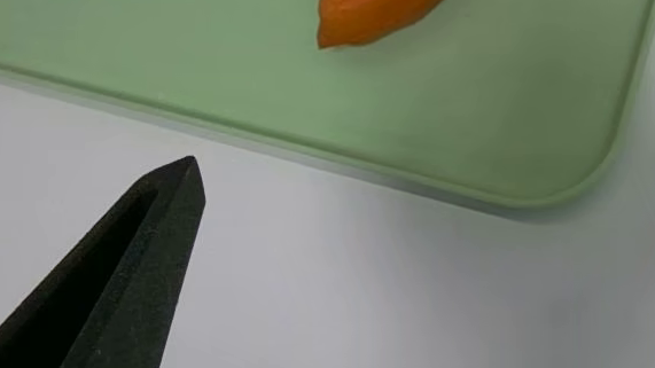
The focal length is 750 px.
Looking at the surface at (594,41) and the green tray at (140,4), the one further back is the green tray at (140,4).
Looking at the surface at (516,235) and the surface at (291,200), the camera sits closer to the surface at (516,235).
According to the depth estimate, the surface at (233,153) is 13.2 inches from the camera.
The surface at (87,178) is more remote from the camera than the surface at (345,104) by 2.2 inches.
